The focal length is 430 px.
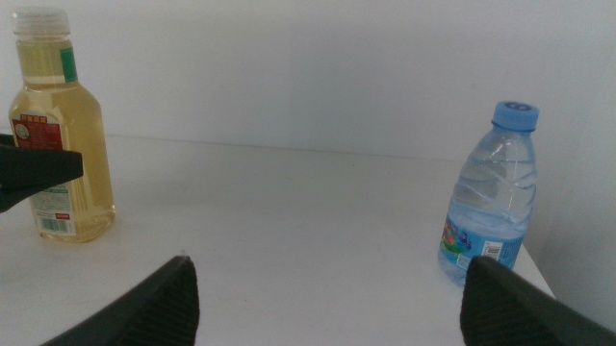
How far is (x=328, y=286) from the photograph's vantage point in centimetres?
38.8

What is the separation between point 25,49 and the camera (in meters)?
0.33

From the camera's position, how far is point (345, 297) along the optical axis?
14.88 inches

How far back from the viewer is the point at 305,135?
636mm

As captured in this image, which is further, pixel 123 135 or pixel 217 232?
pixel 123 135

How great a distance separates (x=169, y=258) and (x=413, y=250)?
0.24 meters

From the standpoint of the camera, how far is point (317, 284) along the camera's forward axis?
39.0 centimetres

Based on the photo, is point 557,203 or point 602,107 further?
point 557,203

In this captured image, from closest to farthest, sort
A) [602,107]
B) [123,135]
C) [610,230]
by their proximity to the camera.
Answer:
[610,230], [602,107], [123,135]

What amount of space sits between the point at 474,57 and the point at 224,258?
0.41 m

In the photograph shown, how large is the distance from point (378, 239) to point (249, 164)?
226 mm

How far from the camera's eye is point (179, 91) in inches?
24.19

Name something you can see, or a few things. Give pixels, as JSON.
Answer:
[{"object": "water bottle", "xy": [489, 196]}]

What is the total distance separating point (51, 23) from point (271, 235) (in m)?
0.27

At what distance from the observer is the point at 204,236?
44.4cm

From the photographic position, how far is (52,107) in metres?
0.35

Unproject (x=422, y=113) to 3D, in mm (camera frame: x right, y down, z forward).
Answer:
(169, -87, 612)

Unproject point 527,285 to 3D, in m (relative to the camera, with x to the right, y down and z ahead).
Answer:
(0.050, 0.024, 0.096)
